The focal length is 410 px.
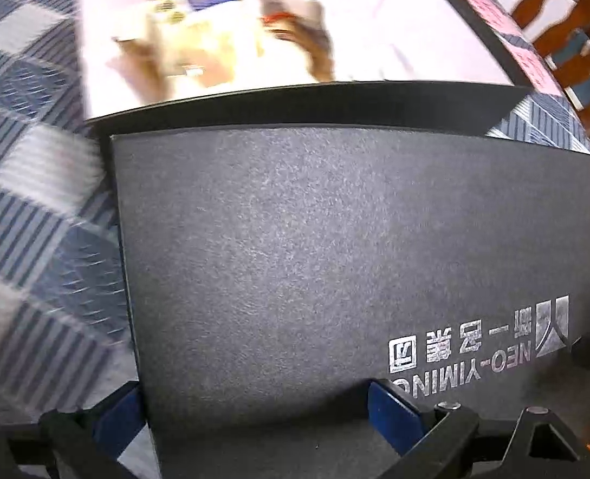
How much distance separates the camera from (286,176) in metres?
0.139

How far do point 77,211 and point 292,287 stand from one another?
0.191 metres

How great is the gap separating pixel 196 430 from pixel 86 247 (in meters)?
0.171

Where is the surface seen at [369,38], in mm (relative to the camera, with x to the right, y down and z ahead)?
(81, -214, 386)

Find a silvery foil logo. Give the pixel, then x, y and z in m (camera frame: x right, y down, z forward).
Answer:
[479,338], at (0.083, 0.042, 0.163)

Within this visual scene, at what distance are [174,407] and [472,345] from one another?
0.126m

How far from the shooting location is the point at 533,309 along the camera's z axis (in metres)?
0.175

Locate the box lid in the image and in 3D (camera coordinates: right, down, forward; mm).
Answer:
(365, 257), at (26, 6, 147)

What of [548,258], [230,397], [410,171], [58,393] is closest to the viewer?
[230,397]

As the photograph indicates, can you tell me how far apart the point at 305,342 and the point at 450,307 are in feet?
0.214

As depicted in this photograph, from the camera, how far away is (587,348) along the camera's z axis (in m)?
0.184

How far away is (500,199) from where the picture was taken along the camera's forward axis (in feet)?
0.556

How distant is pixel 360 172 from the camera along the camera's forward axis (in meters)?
0.148

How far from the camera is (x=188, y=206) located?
129 mm

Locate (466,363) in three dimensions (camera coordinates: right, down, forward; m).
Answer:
(0.076, 0.052, 0.160)

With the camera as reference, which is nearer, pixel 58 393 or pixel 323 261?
pixel 323 261

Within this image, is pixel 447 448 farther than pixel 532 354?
No

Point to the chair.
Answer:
(582,19)

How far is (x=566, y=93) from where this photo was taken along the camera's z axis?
2.164 ft

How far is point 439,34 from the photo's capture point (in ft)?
1.103
